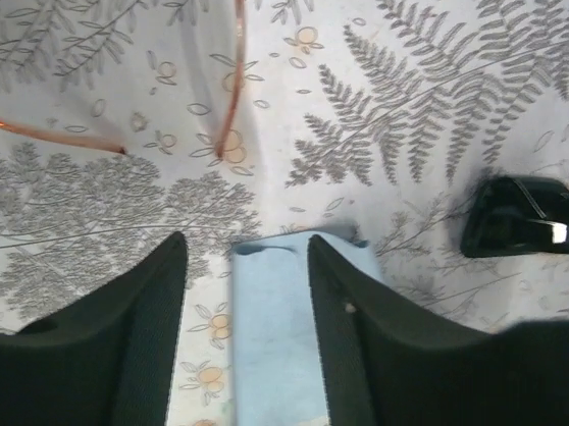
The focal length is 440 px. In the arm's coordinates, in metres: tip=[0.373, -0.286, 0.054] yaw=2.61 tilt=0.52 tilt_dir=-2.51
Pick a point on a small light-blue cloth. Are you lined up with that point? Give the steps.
Small light-blue cloth: at (278, 380)
Where the gripper would land: (226, 187)
Gap right in the picture ~ 0.028 m
Gap up in the picture ~ -0.122 m
Picture right, in the arm's axes = (cos(yaw), sin(yaw)) = (cos(2.61), sin(2.61)) = (-0.862, 0.507)
Picture up, in the arm's axes = (-sin(yaw), cos(yaw)) = (-0.507, -0.862)
Move = gap right * picture right + gap up * picture up = 0.028 * (-0.862, 0.507) + (-0.122) * (-0.507, -0.862) = (0.038, 0.119) m
New position = tip + move = (0.373, -0.286) + (0.038, 0.119) = (0.411, -0.167) m
Length of the move = sqrt(0.038**2 + 0.119**2) = 0.125 m
Lined up (within 0.02 m)? 0.125 >= 0.02, so no
